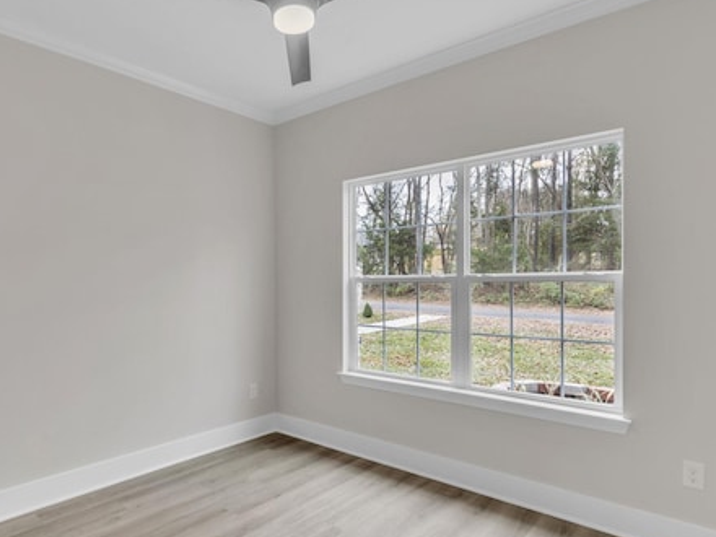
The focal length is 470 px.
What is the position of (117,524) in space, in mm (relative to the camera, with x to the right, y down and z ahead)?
(-1254, 1336, 2328)

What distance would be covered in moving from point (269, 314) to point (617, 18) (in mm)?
2963

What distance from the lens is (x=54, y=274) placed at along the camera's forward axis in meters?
2.55

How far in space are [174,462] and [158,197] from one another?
1827 mm

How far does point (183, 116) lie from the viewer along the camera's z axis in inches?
129

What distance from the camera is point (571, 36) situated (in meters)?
2.65

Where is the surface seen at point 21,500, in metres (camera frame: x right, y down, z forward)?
(-1.83, 1.26, 2.38)

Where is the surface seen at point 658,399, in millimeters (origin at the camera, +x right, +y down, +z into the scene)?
(1403, 621, 2411)

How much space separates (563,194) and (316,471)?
2270mm

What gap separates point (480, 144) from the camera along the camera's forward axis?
295cm

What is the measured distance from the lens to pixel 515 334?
2904 millimetres

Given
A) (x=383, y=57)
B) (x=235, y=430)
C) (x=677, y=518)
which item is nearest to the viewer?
(x=677, y=518)

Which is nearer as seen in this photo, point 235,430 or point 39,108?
point 39,108

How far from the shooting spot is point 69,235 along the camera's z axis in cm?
262

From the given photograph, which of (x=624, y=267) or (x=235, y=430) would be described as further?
(x=235, y=430)

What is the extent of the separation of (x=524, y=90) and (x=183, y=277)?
8.09 ft

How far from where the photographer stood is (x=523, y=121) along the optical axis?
9.20 feet

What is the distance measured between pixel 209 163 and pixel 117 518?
2.37 meters

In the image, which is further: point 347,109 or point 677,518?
point 347,109

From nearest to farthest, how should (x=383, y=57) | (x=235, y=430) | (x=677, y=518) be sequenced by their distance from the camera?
1. (x=677, y=518)
2. (x=383, y=57)
3. (x=235, y=430)

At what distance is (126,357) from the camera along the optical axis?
2895mm

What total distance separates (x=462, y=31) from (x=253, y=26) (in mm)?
1190

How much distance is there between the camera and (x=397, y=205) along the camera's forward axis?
3.44 m
